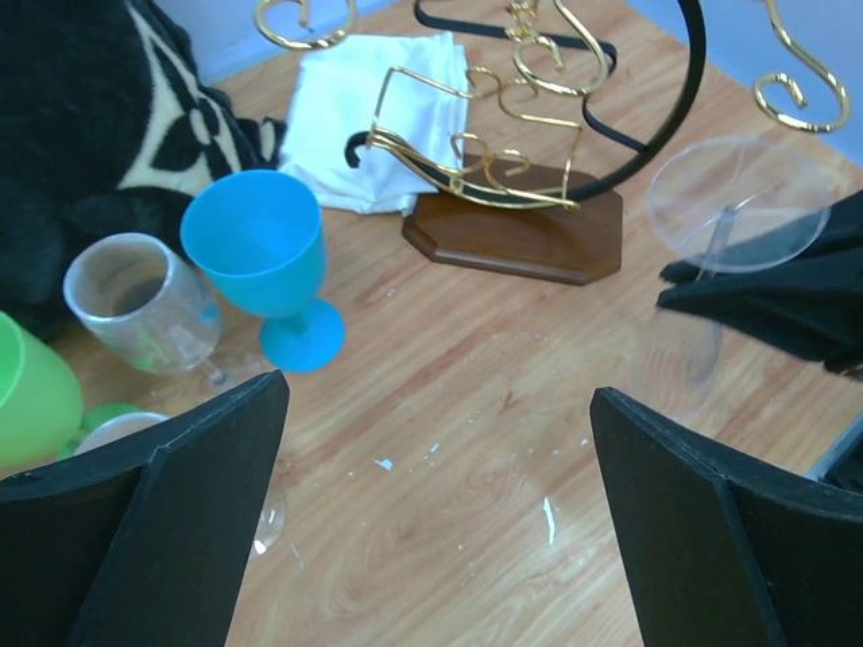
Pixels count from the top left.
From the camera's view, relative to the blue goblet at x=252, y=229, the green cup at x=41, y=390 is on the left.
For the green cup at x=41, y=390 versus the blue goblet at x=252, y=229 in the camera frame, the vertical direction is down.
